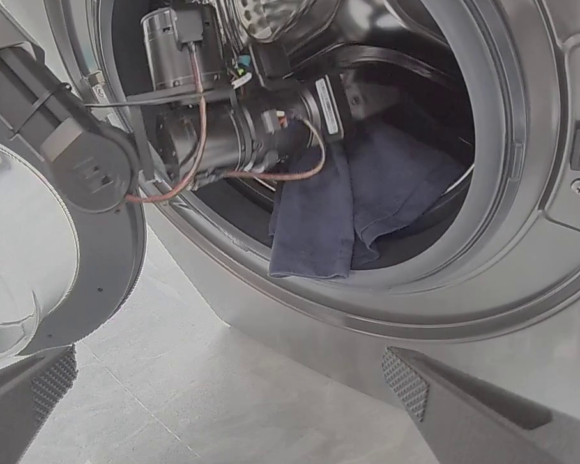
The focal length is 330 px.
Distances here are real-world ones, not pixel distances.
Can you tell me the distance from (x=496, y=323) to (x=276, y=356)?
1.473ft

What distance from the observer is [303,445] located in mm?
487

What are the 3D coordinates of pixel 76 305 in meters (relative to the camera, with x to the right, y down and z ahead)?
(-0.285, 0.110, 0.394)

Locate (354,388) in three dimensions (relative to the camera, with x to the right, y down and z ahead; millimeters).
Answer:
(110, 252, 524)

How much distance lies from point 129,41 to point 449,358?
40.2cm

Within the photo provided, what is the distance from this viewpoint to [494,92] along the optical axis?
124 mm

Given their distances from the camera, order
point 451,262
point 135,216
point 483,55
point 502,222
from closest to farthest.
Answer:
point 483,55
point 502,222
point 451,262
point 135,216

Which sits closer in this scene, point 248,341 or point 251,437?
point 251,437

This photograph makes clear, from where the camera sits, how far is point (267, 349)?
2.045ft

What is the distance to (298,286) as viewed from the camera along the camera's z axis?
365mm

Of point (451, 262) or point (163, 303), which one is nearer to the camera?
point (451, 262)

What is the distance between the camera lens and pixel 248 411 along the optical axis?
546mm

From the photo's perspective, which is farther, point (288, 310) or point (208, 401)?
point (208, 401)

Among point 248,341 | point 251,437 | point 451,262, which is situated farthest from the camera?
point 248,341

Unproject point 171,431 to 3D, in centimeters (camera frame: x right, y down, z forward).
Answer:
(-19.9, 37.2, 54.3)

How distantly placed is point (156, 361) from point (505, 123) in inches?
28.61

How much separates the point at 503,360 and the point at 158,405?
1.927ft

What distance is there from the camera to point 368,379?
460 mm

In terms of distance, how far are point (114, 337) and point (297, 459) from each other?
1.712 ft

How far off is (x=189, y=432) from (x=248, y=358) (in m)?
0.173

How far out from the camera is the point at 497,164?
0.148 metres

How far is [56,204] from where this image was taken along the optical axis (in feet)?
1.012

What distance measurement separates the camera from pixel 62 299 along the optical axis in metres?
0.372
